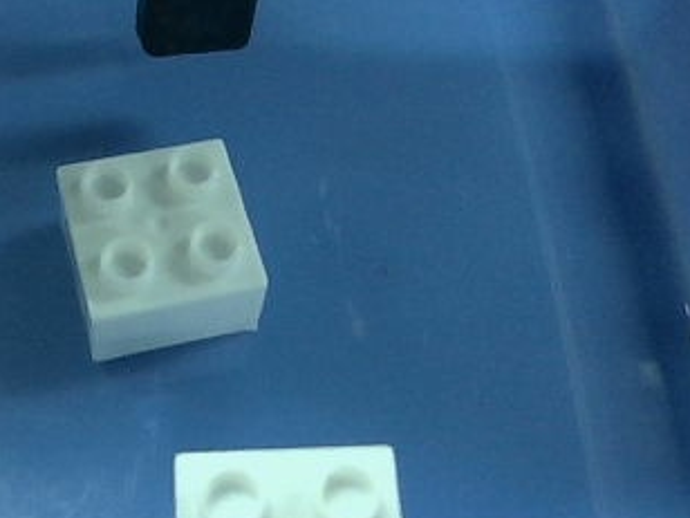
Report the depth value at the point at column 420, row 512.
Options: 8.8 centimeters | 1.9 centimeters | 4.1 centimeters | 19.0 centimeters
19.0 centimeters
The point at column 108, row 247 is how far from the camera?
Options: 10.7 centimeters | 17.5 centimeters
17.5 centimeters
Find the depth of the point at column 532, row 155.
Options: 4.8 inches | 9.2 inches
9.2 inches
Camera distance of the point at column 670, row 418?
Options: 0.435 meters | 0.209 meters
0.209 meters
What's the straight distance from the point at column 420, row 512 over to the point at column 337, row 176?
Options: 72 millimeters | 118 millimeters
72 millimeters
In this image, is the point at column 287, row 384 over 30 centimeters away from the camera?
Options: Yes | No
No
